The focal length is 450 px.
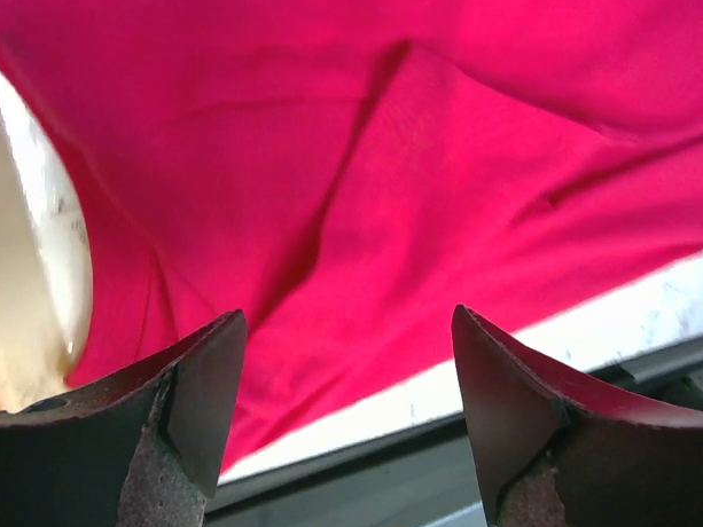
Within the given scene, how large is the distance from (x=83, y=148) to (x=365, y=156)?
3.81 inches

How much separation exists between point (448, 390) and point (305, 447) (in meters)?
0.105

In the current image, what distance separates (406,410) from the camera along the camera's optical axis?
300 millimetres

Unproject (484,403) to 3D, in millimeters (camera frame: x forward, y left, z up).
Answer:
(115, -34, -36)

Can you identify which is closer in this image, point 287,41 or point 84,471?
point 84,471

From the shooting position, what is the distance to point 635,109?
0.776ft

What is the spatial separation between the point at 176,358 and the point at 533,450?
78mm

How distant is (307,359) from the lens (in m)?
0.207

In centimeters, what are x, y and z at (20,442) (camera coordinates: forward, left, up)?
(4.9, 3.7, -2.0)

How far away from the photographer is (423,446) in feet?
1.105

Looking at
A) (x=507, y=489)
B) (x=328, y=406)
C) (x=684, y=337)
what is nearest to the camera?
(x=507, y=489)

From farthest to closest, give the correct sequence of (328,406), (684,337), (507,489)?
(684,337) > (328,406) > (507,489)

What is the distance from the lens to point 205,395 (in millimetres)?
110

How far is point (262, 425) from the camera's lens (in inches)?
8.82

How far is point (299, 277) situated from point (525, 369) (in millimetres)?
115

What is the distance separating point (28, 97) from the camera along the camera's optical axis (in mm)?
127

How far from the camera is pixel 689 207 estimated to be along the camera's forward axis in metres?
0.303

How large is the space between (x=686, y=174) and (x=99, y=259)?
0.332m

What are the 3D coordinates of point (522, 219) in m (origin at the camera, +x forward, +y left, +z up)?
(0.238, -0.091, 0.023)

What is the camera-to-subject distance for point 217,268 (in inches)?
6.92

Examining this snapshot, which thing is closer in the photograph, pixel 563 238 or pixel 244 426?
pixel 244 426

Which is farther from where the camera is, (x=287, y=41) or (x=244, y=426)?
(x=244, y=426)

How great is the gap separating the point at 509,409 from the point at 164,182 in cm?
12.6
